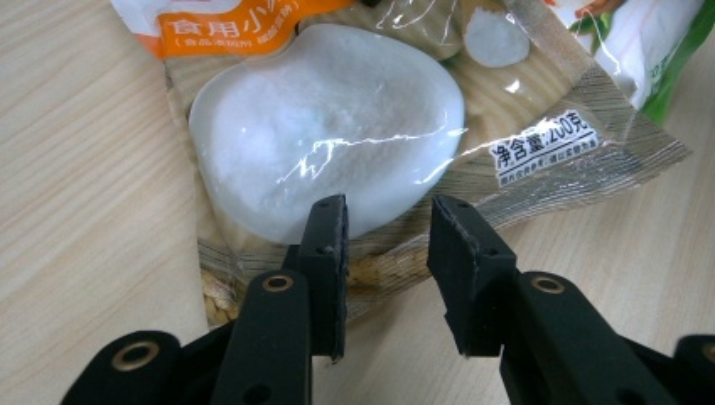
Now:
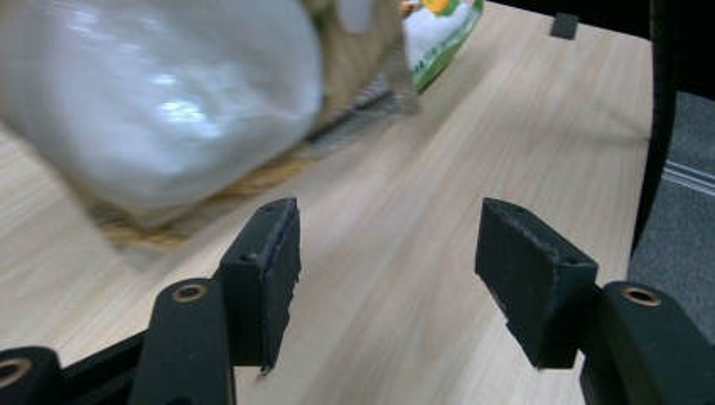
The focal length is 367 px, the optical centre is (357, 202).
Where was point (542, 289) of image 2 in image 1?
on the gripper
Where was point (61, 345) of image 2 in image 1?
out of view
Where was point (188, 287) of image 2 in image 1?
on the gripper
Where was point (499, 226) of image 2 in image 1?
on the gripper
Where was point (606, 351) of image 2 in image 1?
on the gripper
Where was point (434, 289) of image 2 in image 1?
out of view
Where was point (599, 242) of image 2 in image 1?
out of view
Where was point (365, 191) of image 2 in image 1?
hidden
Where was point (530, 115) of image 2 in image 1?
out of view
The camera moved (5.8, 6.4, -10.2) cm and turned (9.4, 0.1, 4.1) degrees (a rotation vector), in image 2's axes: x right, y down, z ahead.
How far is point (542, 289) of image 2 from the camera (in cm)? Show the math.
Same point in image 1: it moves with the camera, so can't triangulate
Depth ≈ 7.5 cm
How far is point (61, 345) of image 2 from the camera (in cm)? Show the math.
Same point in image 1: out of view, so can't triangulate
Depth ≈ 16.3 cm
